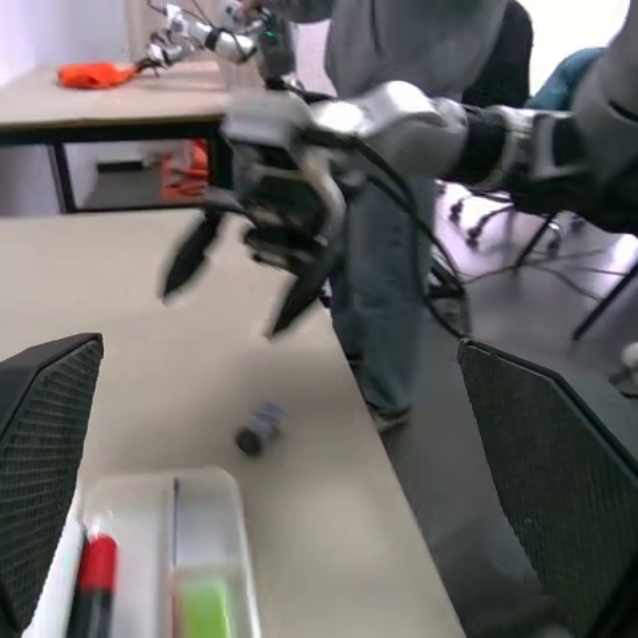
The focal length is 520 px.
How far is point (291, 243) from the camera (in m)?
0.353
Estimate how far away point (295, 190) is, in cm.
33.3
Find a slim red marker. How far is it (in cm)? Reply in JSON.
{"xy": [97, 565], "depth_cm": 25.9}
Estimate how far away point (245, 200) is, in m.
0.351
